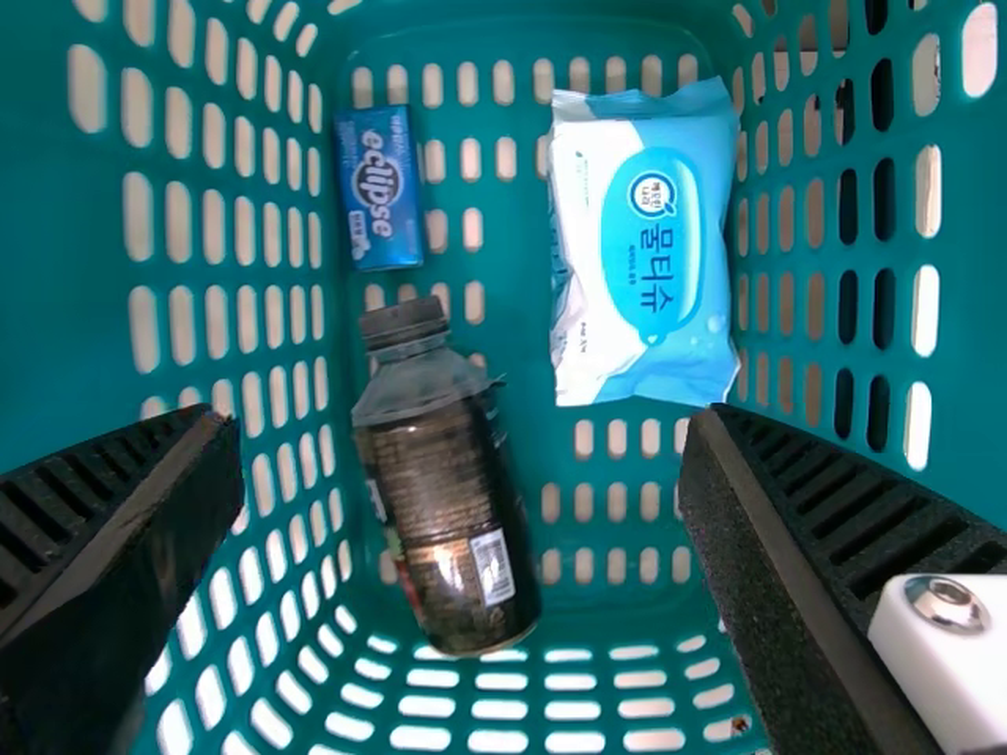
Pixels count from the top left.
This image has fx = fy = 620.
* **length of the small blue box:** 7.7 centimeters
* **gripper opening for the dark bottle:** 6.2 centimeters
* **the small blue box grip opening:** 3.9 centimeters
* **real length of the dark bottle:** 16.3 centimeters
* **sensor-to-wet wipes pack distance:** 26.5 centimeters
